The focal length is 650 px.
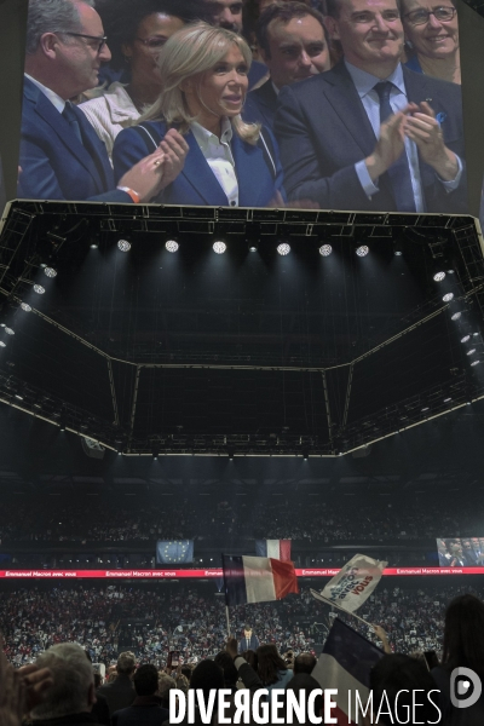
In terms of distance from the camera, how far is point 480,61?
11.8 metres

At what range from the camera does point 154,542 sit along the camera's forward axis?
28672 millimetres

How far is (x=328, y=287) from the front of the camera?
17344mm

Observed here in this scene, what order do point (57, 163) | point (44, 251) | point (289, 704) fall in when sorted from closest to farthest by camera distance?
point (289, 704) < point (57, 163) < point (44, 251)

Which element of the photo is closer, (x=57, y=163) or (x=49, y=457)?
(x=57, y=163)

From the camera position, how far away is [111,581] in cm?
2848

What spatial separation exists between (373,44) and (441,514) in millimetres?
23677

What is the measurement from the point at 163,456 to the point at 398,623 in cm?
1185

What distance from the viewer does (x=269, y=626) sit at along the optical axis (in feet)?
85.1

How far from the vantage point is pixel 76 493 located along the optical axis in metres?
29.4

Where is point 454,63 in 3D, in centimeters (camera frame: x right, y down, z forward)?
(376, -530, 1157)

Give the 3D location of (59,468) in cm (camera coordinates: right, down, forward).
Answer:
(-719, 418, 2580)

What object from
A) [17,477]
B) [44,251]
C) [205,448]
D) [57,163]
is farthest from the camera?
[17,477]

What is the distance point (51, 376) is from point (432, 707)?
1884cm

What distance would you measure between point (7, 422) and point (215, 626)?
11341 millimetres

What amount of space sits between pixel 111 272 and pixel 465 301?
8613 mm

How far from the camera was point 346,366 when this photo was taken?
21359 millimetres

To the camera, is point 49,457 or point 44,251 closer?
point 44,251

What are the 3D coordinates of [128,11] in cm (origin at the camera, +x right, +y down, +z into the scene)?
(-198, -614, 1142)

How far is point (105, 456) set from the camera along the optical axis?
27.4 metres

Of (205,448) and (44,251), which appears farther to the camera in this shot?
(205,448)

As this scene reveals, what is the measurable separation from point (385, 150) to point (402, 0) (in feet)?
9.39

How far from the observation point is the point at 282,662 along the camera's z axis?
3871mm
